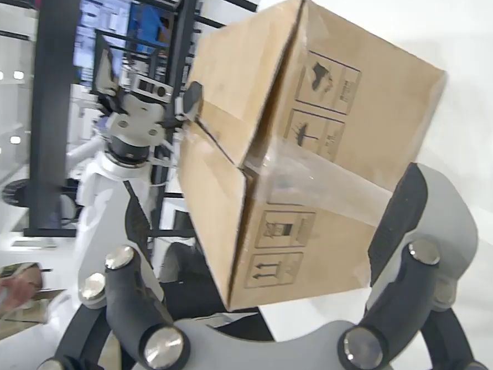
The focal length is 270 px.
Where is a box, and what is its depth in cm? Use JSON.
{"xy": [315, 118], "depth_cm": 18.8}
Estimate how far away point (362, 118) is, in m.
0.205
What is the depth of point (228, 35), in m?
0.270
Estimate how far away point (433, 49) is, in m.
0.242
